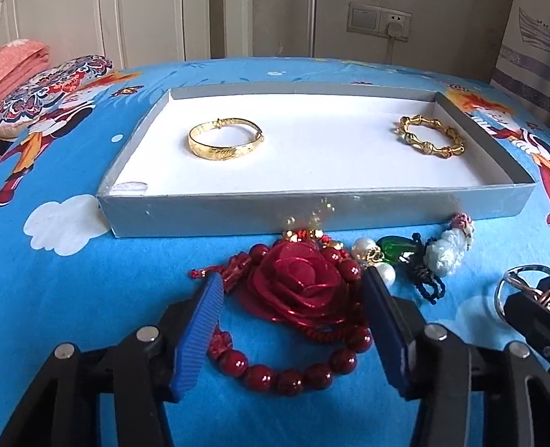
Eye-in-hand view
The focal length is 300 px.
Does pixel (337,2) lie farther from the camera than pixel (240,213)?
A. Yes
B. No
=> A
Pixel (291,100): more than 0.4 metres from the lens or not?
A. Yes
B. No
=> B
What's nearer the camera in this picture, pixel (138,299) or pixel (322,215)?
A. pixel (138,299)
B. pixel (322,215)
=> A
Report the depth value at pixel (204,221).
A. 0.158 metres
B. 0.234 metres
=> A
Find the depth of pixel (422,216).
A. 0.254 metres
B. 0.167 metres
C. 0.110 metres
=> B
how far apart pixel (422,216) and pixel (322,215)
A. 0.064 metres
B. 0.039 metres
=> A
